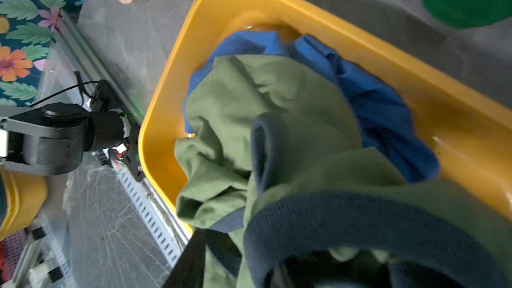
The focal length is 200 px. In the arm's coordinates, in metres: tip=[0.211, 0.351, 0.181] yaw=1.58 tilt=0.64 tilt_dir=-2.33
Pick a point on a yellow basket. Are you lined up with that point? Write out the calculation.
Yellow basket: pixel (462, 123)
Going straight down, the gripper lands at: (299, 165)
Gap right in the image ≈ 0.124 m
Gap up in the image ≈ 0.050 m
Image right, in the arm's axes = (cos(yaw), sin(yaw)) = (cos(1.58), sin(1.58)) = (-0.009, 1.000)
Image up, in the arm's axes = (-sin(yaw), cos(yaw)) = (-1.000, -0.009)
Move = gap right · image right + gap up · image up = 0.124 · (-0.009, 1.000) + 0.050 · (-1.000, -0.009) = (-0.051, 0.124) m
Goal = tip + move = (0.211, 0.351) + (-0.051, 0.124) = (0.160, 0.475) m
Length of the move = √((-0.051)² + 0.124²) = 0.134 m
Lined up (within 0.02 m)? 0.134 ≥ 0.02, so no
